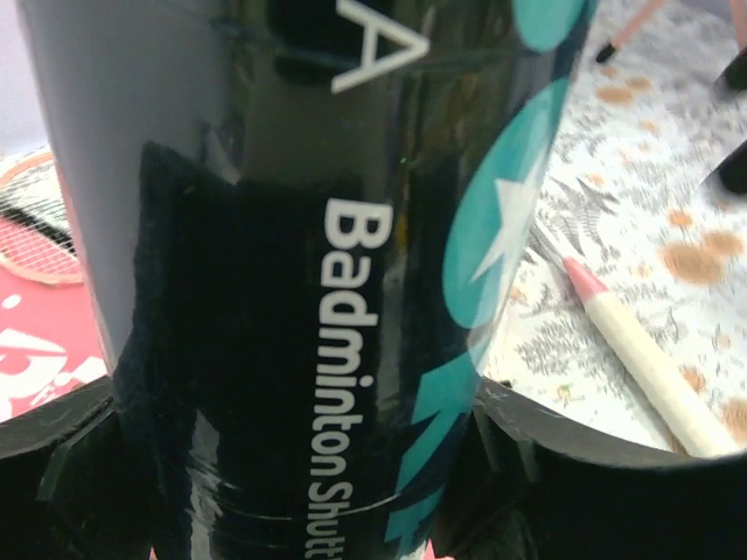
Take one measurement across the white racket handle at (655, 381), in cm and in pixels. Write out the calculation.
True size ≈ 2.7 cm
Edge pixels: (643, 391), (676, 365)
Apparent size = √((676 − 643)² + (391 − 365)²) = 42 px
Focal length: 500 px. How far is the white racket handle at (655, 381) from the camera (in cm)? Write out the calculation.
Depth = focal length × true size / apparent size = 500 × 2.7 / 42 = 32.1 cm
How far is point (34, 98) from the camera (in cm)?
60.2
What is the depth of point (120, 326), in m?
0.068
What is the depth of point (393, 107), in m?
0.047
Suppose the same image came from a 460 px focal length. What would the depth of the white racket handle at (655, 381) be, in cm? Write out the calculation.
Depth = focal length × true size / apparent size = 460 × 2.7 / 42 = 29.6 cm
